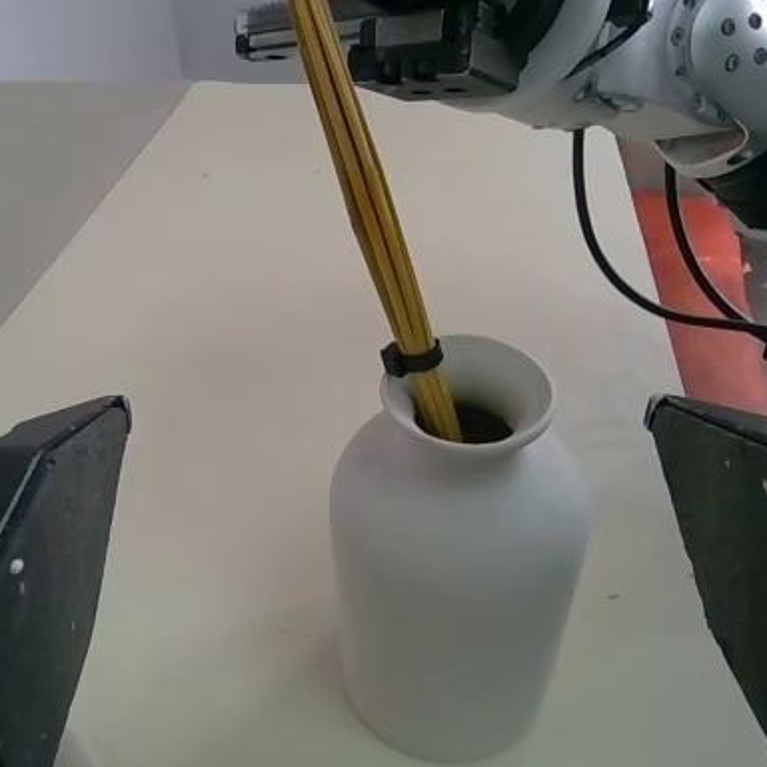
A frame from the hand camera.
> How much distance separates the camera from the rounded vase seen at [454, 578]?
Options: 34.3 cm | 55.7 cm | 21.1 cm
21.1 cm
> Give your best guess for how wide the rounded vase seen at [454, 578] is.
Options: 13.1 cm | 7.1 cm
7.1 cm
